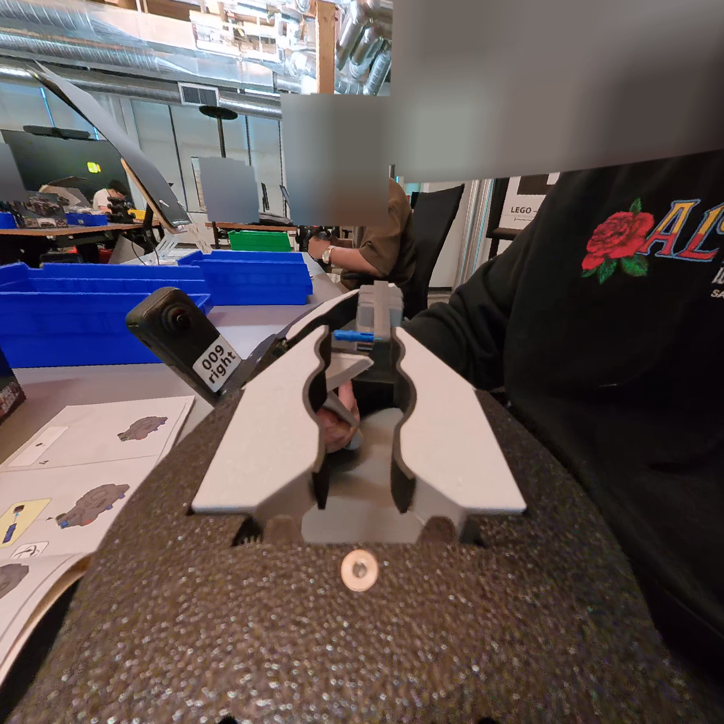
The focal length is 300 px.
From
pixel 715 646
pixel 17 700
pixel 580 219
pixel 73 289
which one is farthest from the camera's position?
pixel 73 289

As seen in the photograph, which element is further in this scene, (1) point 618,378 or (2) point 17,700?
(1) point 618,378

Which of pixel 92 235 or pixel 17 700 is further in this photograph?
pixel 92 235

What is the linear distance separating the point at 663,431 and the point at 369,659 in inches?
10.43

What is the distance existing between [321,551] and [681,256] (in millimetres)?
313

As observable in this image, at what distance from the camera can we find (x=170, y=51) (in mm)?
3944

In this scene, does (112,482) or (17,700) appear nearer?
(17,700)

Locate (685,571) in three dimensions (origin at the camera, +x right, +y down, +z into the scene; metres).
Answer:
(0.189, 0.122, 0.177)

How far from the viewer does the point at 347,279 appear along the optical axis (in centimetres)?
120.9

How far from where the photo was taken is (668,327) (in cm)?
22.1

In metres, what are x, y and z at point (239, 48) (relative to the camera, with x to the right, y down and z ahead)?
(-1.559, -3.977, 3.858)

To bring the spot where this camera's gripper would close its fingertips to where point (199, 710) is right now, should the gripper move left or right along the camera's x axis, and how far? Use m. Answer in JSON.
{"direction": "left", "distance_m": 0.020}

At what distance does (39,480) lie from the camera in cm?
24.1

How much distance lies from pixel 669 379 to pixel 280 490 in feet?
0.914

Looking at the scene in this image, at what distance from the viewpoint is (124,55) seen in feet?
13.185

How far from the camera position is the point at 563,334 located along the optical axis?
28.9cm

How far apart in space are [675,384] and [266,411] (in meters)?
0.276

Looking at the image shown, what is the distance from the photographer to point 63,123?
482.2 cm

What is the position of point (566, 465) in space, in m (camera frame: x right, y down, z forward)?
(0.163, 0.083, 0.242)

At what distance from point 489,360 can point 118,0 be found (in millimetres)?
5978

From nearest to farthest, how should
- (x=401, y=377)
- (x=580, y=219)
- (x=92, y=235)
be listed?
1. (x=401, y=377)
2. (x=580, y=219)
3. (x=92, y=235)

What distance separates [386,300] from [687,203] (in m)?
0.250

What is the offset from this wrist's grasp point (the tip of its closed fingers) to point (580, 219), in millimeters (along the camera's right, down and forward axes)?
(210, -123, 140)

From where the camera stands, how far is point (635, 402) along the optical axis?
9.00 inches

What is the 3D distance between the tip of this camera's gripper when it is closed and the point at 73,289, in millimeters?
646

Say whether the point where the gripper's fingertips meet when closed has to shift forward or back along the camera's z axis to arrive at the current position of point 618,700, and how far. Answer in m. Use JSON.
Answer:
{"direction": "back", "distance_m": 0.115}

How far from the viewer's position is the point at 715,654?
0.162 m
